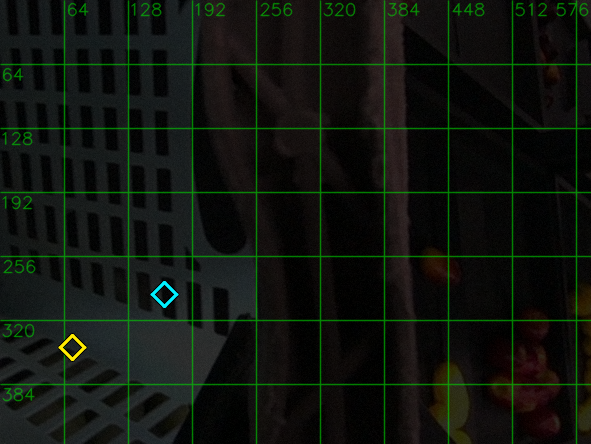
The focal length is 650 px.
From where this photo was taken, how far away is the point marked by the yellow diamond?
The z-distance from the camera to the point marked by the yellow diamond is 0.315 meters.
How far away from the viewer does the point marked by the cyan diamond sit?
In camera coordinates, the point marked by the cyan diamond has a depth of 0.295 meters.
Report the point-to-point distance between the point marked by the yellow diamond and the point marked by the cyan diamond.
The Euclidean distance from the point marked by the yellow diamond to the point marked by the cyan diamond measures 0.062 meters.
